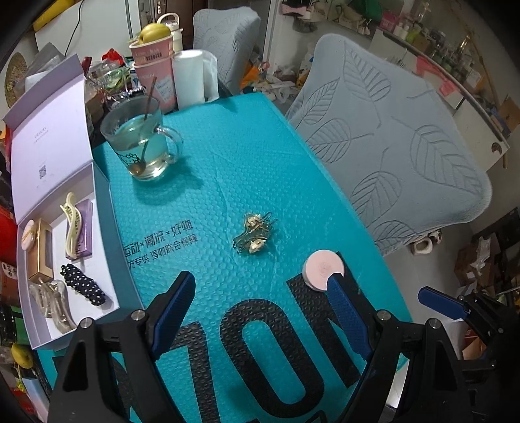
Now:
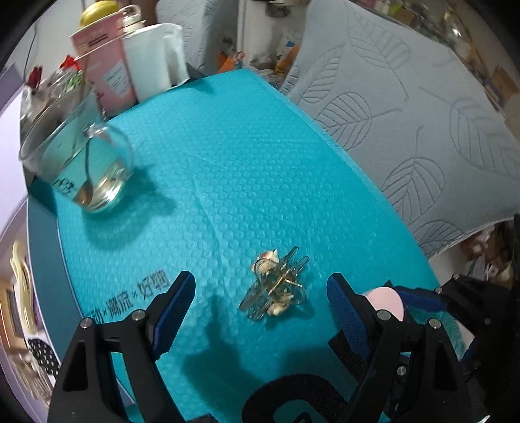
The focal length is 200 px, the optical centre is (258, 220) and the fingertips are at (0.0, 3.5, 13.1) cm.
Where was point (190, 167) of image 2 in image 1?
[215, 161]
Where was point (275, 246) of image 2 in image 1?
[261, 214]
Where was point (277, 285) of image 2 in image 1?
[255, 229]
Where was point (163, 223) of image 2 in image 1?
[194, 193]
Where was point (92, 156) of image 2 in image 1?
[149, 145]
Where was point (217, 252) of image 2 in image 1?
[225, 213]
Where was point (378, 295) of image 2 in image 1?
[324, 255]
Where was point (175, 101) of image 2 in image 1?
[207, 113]
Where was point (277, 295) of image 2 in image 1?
[255, 237]
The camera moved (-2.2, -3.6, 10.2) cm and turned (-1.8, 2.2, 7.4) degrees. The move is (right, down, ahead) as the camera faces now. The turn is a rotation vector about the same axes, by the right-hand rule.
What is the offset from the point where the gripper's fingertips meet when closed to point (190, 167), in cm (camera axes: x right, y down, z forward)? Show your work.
In image 1: (215, 161)
Lens distortion: small
With the camera's turn undone = (215, 161) rotated by (1.8, -2.2, -7.4) degrees = (199, 160)
Disparity in x = 199 − 190 = 9 px, too small to triangulate
Depth by eye ≈ 18.6 cm
Right of the camera ≈ -6.9 cm
Down from the camera ≈ -5.3 cm
From the fingertips = (right, down, depth) − fingertips = (-6.9, -5.3, 18.6) − (0.0, 3.5, 13.1) = (-6.9, -8.8, 5.5) cm
Is that point where the fingertips would close? no
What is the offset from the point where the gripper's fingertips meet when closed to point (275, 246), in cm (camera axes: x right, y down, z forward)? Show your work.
In image 1: (261, 214)
Lens distortion: small
With the camera's turn undone = (261, 214) rotated by (1.8, -2.2, -7.4) degrees = (252, 208)
Disparity in y = 208 − 246 = -38 px
Pixels from centre = 208 − 220 = -12 px
Depth = (focal length × move down − pixels from centre × move ahead) / disparity = (200 × (-3.6) − (-12) × 10.2) / (-38) = (-720 − (-122.4)) / (-38) = -597.6 / (-38) = 15.7 cm
Right of the camera = (x − centre x) × depth / focal length = (275 − 258) × 15.7 / 200 = 1.3 cm
Down from the camera = (y − centre y) × depth / focal length = (246 − 220) × 15.7 / 200 = 2.0 cm
From the fingertips = (right, down, depth) − fingertips = (1.3, 2.0, 15.7) − (0.0, 3.5, 13.1) = (1.3, -1.5, 2.6) cm
Is that point where the fingertips would close? no
